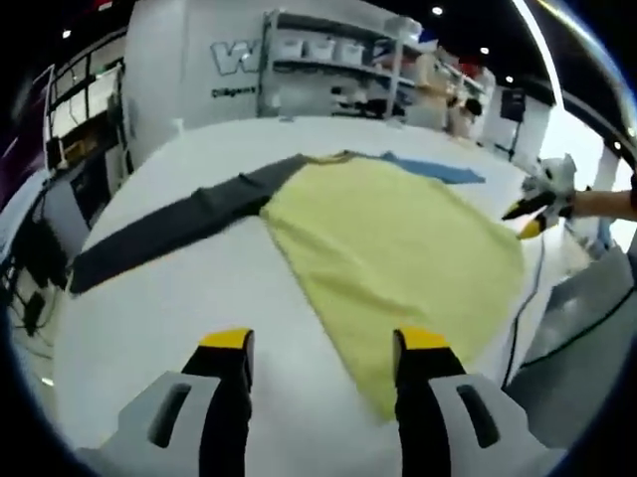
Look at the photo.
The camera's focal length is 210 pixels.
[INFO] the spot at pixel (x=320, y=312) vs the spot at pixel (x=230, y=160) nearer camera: the spot at pixel (x=320, y=312)
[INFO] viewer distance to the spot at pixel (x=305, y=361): 0.132 meters
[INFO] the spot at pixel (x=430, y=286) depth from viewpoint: 0.189 meters
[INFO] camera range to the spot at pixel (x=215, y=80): 1.722 meters
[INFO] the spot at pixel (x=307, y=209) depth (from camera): 0.268 meters
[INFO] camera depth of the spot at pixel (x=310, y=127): 0.727 meters
